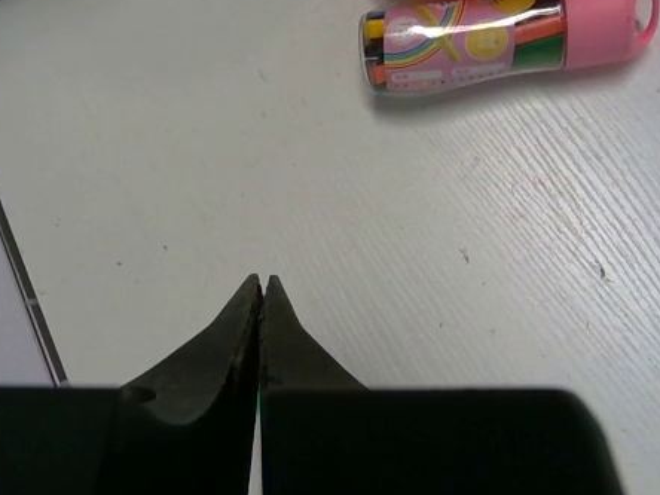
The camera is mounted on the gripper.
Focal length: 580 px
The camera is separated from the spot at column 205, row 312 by 33.9cm.
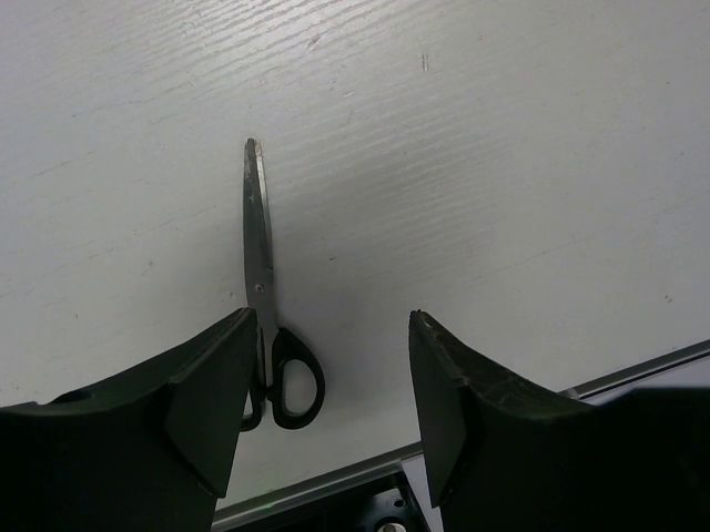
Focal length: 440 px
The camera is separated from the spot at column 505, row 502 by 6.3cm.
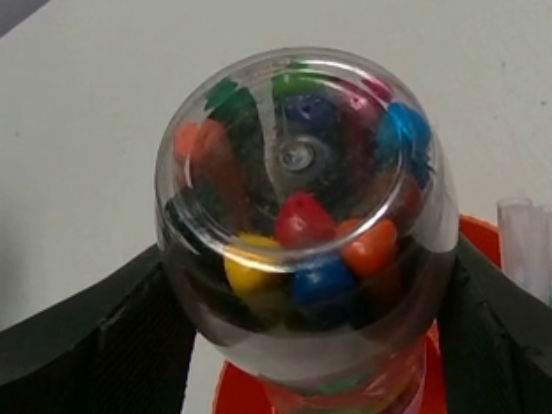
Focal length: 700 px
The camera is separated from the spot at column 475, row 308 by 10.4cm.
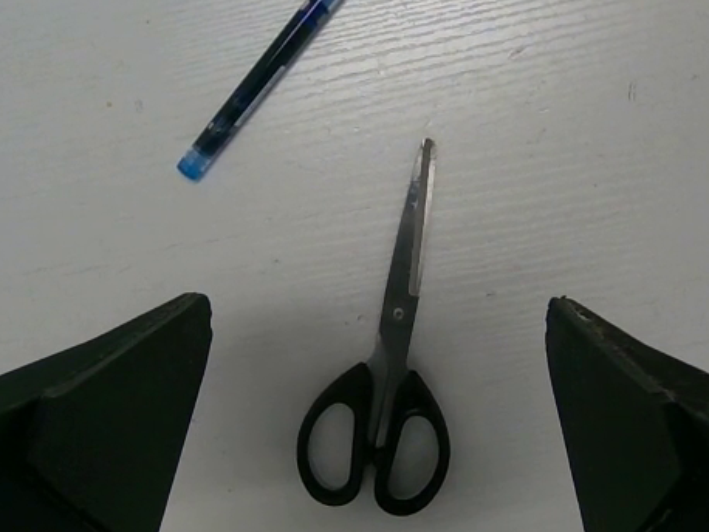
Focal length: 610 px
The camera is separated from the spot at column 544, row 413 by 25.8cm.
